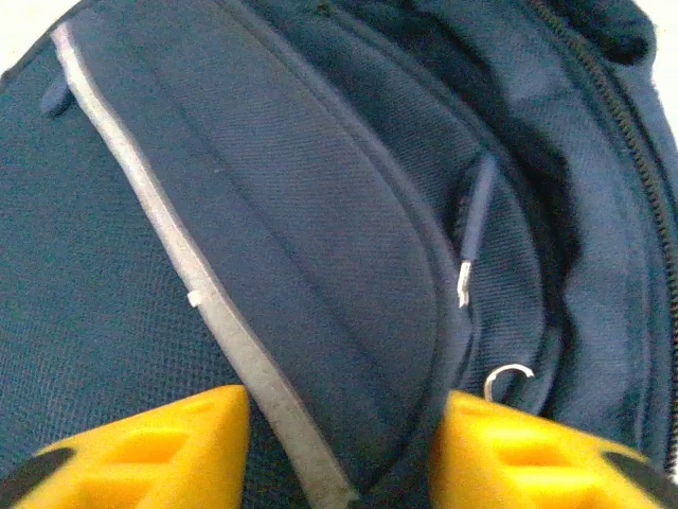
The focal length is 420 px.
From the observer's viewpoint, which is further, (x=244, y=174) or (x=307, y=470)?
(x=244, y=174)

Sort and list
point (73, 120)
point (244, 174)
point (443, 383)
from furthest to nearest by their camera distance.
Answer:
point (73, 120), point (244, 174), point (443, 383)

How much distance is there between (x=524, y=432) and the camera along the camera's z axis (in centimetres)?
7.1

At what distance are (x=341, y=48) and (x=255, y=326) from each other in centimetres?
8.9

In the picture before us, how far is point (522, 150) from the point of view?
0.333 ft

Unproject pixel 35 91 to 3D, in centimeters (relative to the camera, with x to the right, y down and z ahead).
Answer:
(-12.2, -6.9, 17.0)

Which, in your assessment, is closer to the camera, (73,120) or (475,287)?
(475,287)

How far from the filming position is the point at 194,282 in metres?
0.104

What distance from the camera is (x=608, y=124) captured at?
9.2 cm

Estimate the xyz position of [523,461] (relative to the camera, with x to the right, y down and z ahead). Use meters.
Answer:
(0.033, 0.036, 0.072)

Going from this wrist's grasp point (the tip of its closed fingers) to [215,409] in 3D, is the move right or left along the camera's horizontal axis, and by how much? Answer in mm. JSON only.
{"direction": "left", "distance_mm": 23}

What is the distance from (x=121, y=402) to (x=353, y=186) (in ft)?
0.275

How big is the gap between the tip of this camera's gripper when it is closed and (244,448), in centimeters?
2.4

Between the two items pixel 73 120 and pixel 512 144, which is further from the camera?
pixel 73 120

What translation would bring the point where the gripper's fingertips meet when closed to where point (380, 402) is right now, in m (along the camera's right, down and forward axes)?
(0.010, -0.003, -0.005)

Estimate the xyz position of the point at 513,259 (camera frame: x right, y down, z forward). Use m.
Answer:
(0.044, 0.000, 0.100)

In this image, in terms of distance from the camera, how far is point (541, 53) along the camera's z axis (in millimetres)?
99

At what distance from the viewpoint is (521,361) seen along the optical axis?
0.312 feet

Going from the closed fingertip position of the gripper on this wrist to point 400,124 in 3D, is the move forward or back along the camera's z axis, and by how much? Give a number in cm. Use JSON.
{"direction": "forward", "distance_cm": 2.1}

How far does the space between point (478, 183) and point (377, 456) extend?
67 millimetres

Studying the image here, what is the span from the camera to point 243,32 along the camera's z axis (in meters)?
0.123

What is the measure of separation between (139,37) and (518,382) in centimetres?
15.9

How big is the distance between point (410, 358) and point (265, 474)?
42mm

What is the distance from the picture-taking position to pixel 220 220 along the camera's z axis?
107 mm

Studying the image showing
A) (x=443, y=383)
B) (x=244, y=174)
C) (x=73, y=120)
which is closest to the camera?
(x=443, y=383)

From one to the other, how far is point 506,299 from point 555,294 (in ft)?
0.035

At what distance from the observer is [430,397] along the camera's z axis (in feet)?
0.279
